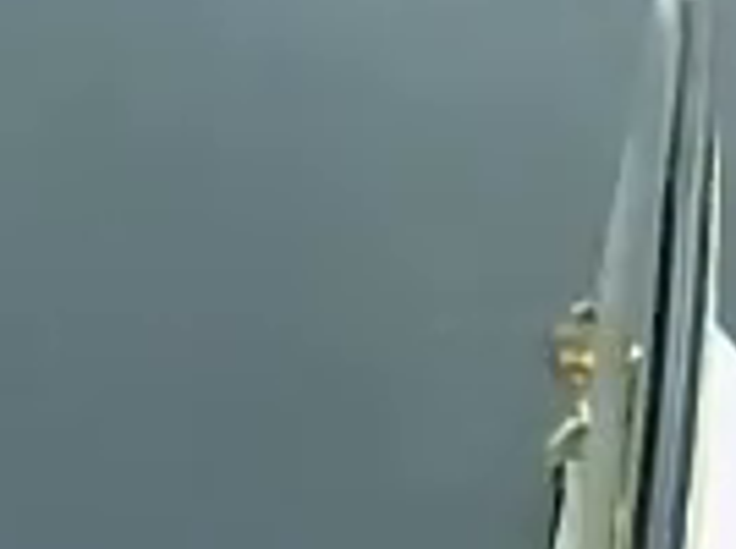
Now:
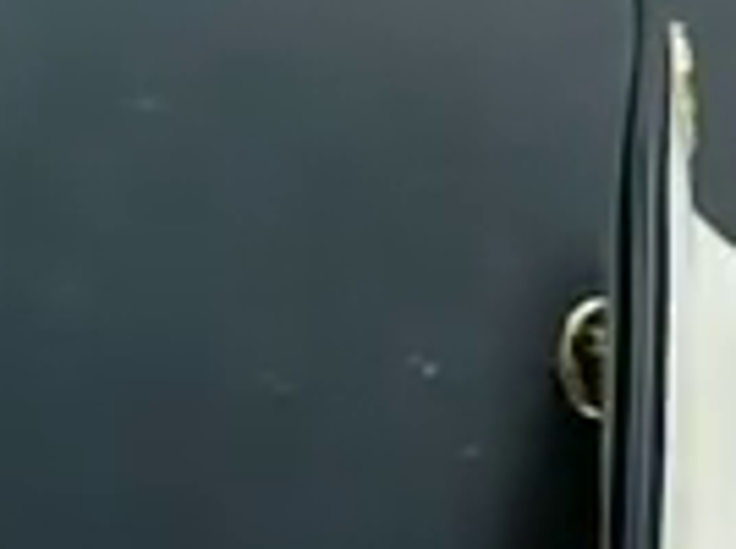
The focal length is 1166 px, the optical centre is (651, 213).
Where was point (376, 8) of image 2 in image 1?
[322, 264]
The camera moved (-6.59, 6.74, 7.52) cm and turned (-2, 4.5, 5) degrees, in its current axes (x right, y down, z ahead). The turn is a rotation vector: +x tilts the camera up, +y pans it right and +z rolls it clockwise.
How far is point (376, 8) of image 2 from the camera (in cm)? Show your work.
In image 1: (322, 264)
Lens distortion: too large to triangulate
Estimated depth ≈ 29.0 cm
